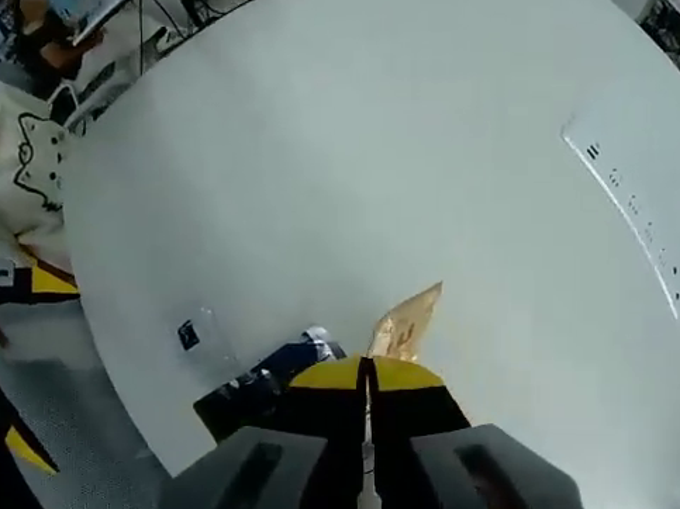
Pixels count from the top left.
what is distance between the spot at (224, 236) and the spot at (216, 315)
A) 7.2 centimetres
B) 14.3 centimetres
C) 1.8 centimetres
D) 3.6 centimetres
A
Would you say the spot at (300, 293) lies more than 20 centimetres from where the camera is?
A) Yes
B) No
A
Is the spot at (216, 315) out past 30 centimetres from the camera?
A) Yes
B) No
B
Find the distance between the spot at (220, 294) and the camera.
A) 25.2 centimetres
B) 43.6 centimetres
A
Work out how far the spot at (569, 75) is from the camera's viewpoint.
A) 116.5 centimetres
B) 251.1 centimetres
C) 25.1 centimetres
D) 54.0 centimetres
C
